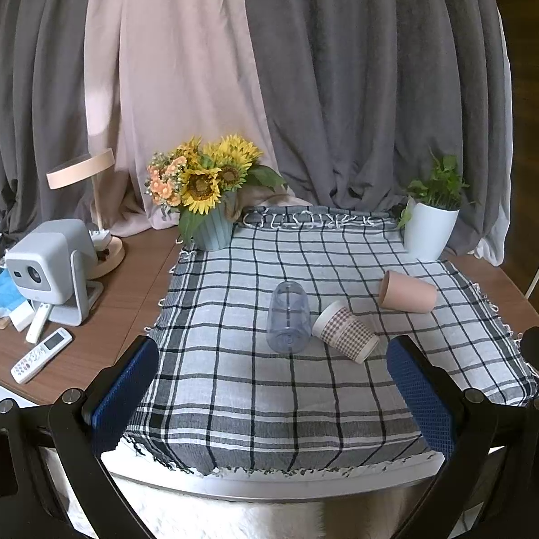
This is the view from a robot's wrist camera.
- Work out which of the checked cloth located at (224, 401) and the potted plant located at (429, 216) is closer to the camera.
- When the checked cloth located at (224, 401) and the potted plant located at (429, 216) are compared by distance to the camera, the closer is the checked cloth.
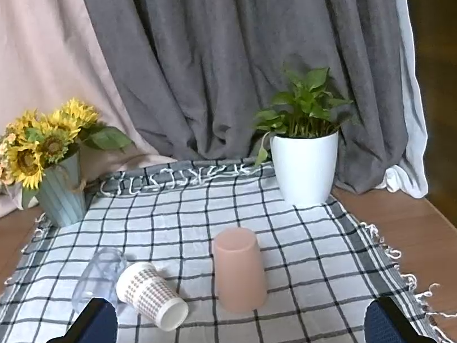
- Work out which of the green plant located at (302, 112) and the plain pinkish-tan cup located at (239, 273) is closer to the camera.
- When the green plant located at (302, 112) and the plain pinkish-tan cup located at (239, 273) are compared by distance to the camera, the closer is the plain pinkish-tan cup.
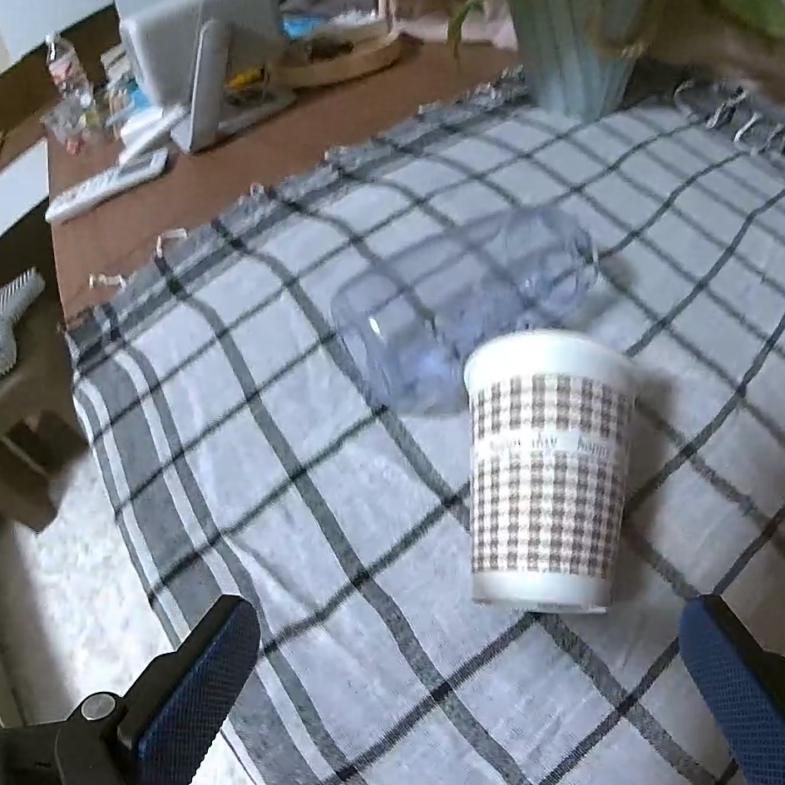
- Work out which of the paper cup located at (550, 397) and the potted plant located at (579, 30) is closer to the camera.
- When the paper cup located at (550, 397) and the potted plant located at (579, 30) are compared by distance to the camera, the closer is the paper cup.
